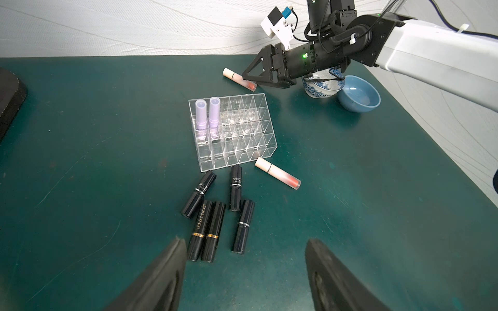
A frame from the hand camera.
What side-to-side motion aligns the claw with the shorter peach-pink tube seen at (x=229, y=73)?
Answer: Left by 1.6in
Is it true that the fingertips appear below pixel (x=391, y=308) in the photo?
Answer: No
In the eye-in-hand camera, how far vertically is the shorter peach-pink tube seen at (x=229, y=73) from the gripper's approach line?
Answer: Up by 2.0in
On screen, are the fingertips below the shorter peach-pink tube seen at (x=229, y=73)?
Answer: Yes
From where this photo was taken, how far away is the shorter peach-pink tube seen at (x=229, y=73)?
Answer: Approximately 17.2in
